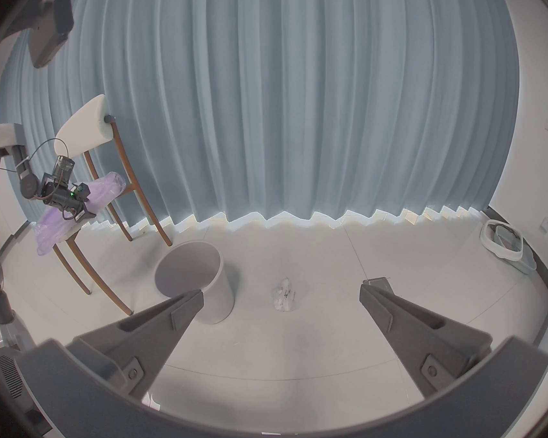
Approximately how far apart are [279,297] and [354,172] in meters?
0.675

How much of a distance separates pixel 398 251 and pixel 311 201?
509mm

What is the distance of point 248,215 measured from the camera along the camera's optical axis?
0.999 m

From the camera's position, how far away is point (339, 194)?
2.613 feet

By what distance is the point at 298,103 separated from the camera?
0.581m

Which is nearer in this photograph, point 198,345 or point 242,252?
point 198,345

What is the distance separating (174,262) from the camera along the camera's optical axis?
19.68 inches

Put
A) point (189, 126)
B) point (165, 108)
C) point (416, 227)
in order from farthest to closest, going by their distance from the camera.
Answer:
point (416, 227), point (189, 126), point (165, 108)

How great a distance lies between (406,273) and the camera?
582 millimetres

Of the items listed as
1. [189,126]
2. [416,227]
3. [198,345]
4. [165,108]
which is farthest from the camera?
[416,227]

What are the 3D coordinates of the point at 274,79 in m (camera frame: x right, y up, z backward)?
(-0.006, 0.551, -0.533)

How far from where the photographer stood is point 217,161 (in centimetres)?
69.9

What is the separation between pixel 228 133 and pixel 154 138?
377 mm

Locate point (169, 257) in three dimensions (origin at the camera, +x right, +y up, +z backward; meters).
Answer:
(-0.339, -0.125, -0.484)

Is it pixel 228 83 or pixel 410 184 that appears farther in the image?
pixel 410 184

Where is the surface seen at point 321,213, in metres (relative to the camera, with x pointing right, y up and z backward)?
(0.278, 0.030, -0.953)

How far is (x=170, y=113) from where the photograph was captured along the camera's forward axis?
1.858ft

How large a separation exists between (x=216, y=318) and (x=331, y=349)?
1.243ft

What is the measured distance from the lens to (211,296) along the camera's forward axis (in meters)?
0.408

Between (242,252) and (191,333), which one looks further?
(242,252)

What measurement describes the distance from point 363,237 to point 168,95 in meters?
1.124

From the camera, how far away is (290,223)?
91.7 centimetres

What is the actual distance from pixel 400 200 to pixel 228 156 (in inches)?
37.40
